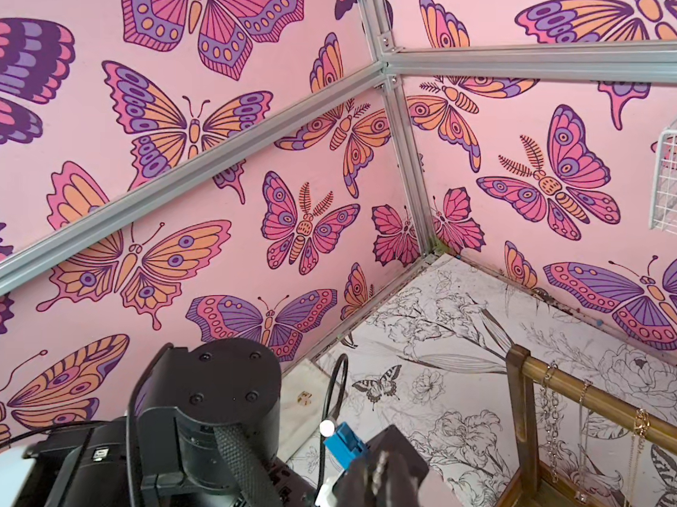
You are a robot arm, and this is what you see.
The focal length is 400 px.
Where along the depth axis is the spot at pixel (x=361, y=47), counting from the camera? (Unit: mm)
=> 715
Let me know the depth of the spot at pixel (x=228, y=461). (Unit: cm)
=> 20.9
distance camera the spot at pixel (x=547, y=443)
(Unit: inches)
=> 20.4
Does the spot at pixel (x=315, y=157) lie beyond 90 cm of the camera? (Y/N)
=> N
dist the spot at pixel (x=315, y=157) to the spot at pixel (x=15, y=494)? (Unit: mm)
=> 591
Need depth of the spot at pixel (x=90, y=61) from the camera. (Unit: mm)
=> 533
